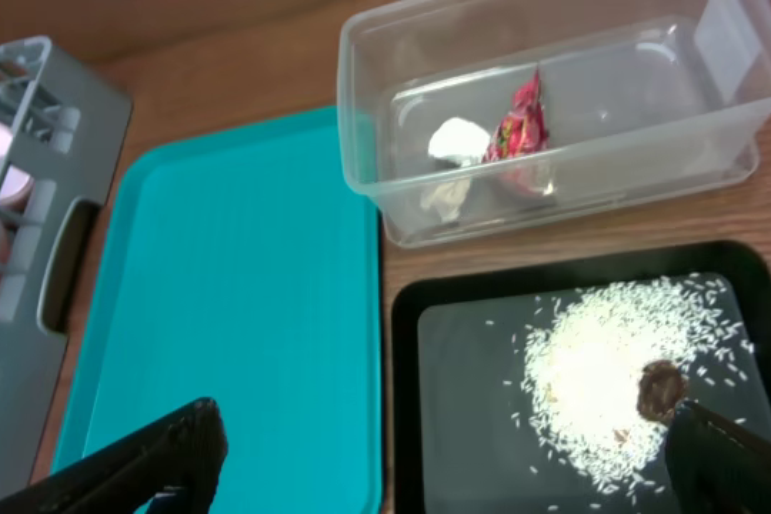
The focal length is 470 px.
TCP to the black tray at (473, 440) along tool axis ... 189mm
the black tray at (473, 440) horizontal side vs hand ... right
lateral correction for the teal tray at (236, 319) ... left
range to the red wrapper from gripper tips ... 343mm
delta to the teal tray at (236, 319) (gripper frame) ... 197mm left, then 164mm down, then 298mm forward
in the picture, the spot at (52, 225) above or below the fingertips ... above
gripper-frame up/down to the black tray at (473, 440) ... 202mm down
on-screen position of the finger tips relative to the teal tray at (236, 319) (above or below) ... below
